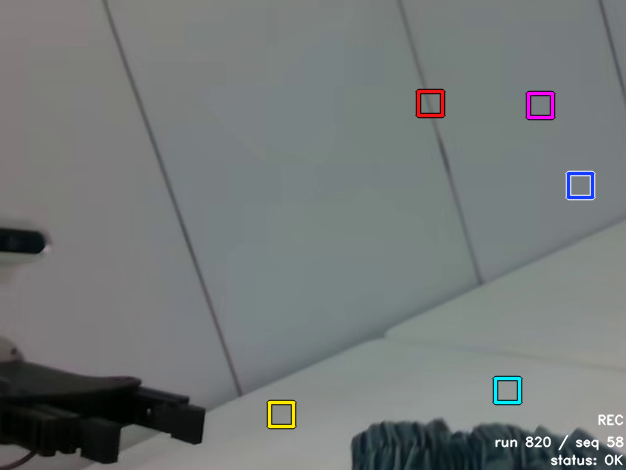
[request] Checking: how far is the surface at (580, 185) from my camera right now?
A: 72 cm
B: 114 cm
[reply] B
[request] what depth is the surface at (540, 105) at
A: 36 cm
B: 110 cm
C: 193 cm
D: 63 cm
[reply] B
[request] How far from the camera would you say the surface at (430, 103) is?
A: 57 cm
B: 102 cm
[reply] B
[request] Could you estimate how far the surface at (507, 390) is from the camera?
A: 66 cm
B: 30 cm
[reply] A
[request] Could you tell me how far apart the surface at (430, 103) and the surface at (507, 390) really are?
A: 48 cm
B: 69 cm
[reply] A
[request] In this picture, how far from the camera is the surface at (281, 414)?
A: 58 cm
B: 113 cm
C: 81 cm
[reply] C
